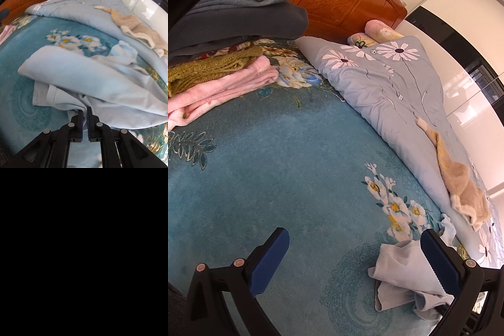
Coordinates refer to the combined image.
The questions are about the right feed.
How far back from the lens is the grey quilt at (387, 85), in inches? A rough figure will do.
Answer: Roughly 22 inches.
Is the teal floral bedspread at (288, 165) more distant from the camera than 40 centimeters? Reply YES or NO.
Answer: NO
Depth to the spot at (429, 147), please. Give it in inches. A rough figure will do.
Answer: The spot at (429, 147) sits about 20 inches away.
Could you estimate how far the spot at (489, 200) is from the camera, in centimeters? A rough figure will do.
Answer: The depth is 88 centimeters.
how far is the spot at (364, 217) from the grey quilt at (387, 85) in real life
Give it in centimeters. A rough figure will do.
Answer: Around 54 centimeters, point to point.
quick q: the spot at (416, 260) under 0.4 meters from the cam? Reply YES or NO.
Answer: YES
